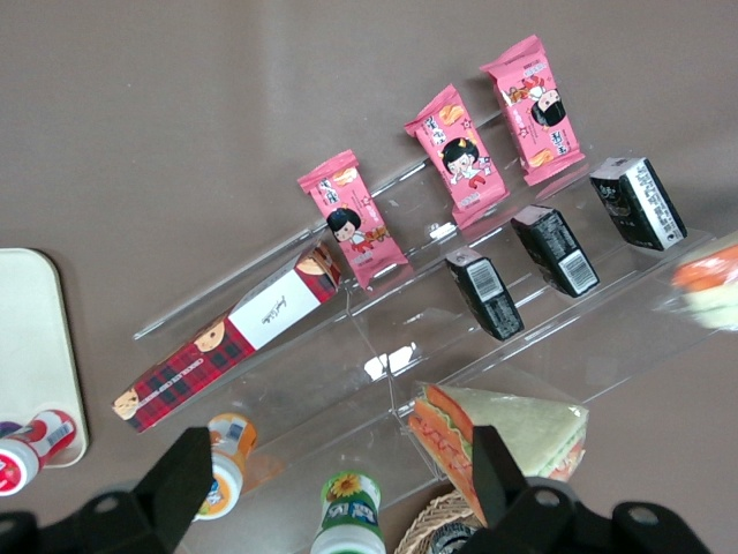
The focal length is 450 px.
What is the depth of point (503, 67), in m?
0.395
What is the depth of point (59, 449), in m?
0.506
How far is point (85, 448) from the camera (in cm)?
52.8
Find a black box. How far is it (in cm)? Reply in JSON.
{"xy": [629, 187], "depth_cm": 34.0}
